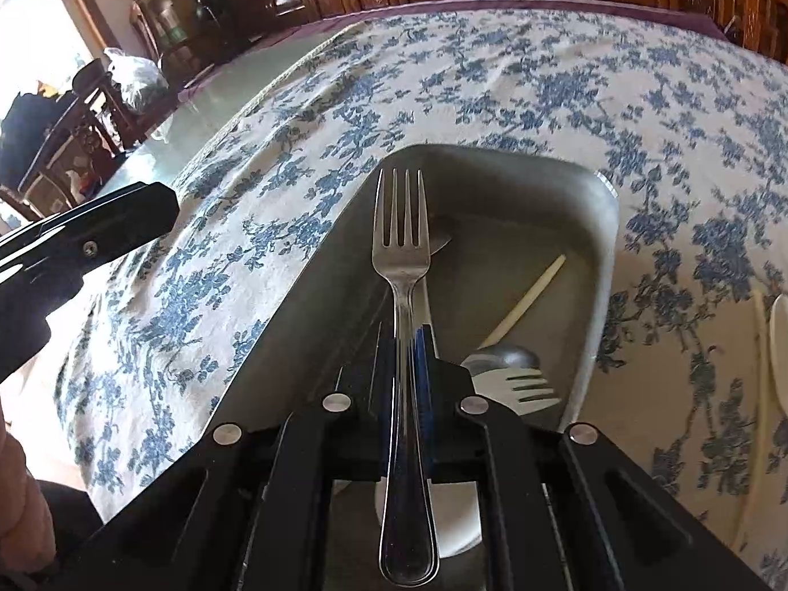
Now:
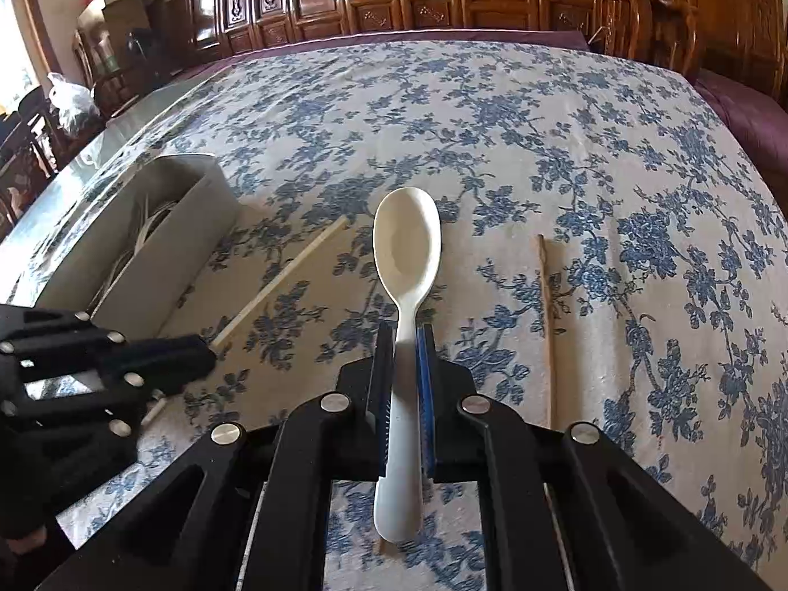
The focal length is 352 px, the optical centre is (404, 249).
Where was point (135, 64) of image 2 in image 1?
[206, 32]
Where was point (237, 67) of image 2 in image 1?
[371, 24]
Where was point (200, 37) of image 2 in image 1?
[280, 1]
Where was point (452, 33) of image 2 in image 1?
[587, 5]
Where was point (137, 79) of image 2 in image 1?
[210, 47]
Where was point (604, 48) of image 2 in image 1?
[742, 41]
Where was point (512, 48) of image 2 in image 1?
[713, 44]
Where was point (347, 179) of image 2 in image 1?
[709, 219]
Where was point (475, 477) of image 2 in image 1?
on the gripper
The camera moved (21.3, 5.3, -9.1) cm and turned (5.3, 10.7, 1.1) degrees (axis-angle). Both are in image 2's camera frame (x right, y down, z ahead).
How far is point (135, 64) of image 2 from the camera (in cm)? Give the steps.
Same point in image 1: (206, 32)
Lens distortion: too large to triangulate
Estimated depth ~ 125.6 cm
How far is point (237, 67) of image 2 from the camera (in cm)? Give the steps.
Same point in image 1: (371, 24)
Lens distortion: too large to triangulate
Estimated depth ~ 67.4 cm
